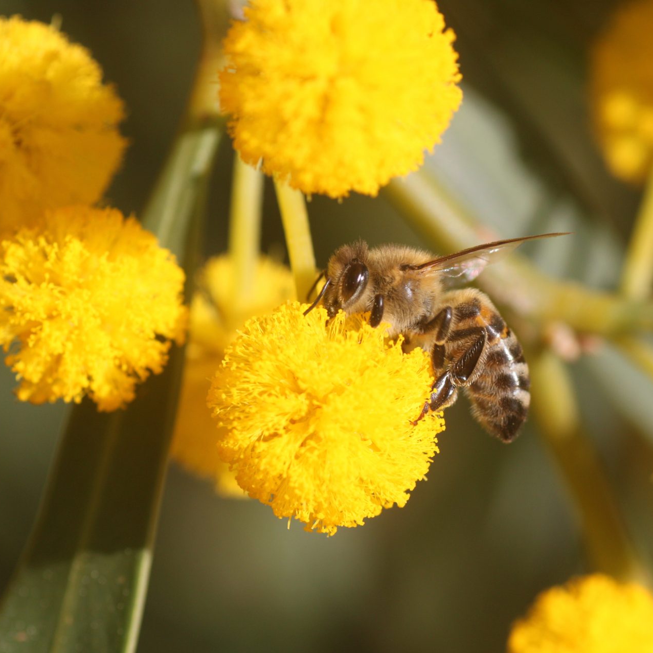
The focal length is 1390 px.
the fluffy yellow flower ball located at [209, 356] max extent ... 1.2 centimeters
deeper of the yellow wattle flower located at [324, 415] and the flower stalk located at [582, 470] ... the flower stalk
the green stem located at [514, 267] camera depth ... 8.3 centimeters
